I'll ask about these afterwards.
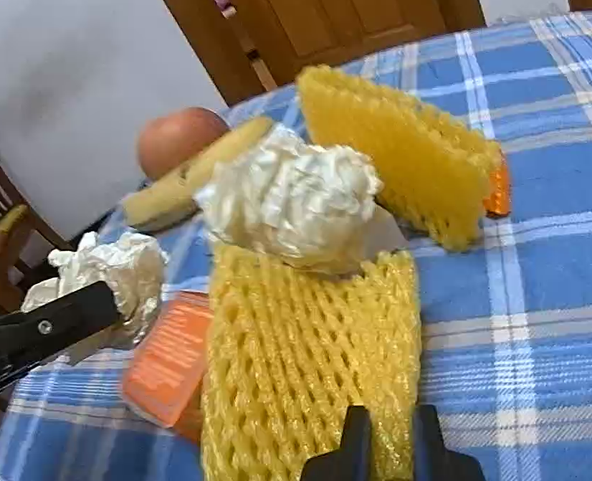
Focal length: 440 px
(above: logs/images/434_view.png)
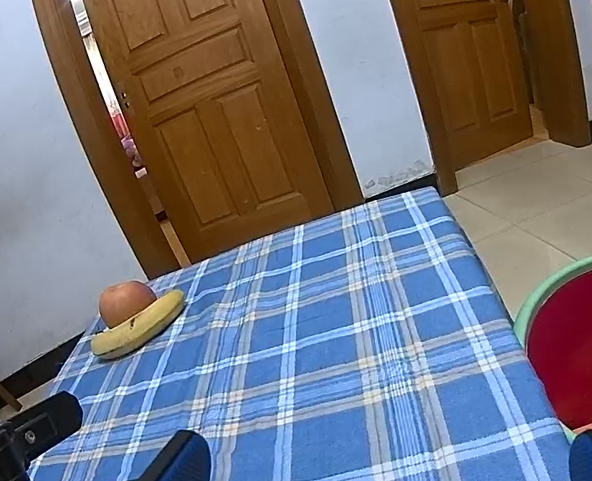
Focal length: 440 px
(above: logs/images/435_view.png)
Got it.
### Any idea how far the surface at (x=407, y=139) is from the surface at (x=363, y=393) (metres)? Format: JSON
{"estimate_m": 1.69}

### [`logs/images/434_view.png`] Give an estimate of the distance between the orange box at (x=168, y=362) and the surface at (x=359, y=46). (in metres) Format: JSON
{"estimate_m": 1.84}

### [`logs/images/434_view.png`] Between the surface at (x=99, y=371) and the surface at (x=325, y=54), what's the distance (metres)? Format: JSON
{"estimate_m": 1.81}

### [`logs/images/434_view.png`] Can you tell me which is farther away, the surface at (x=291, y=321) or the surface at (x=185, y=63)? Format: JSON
{"estimate": "surface at (x=185, y=63)"}

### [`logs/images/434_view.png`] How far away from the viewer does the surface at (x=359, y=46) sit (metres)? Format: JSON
{"estimate_m": 1.74}

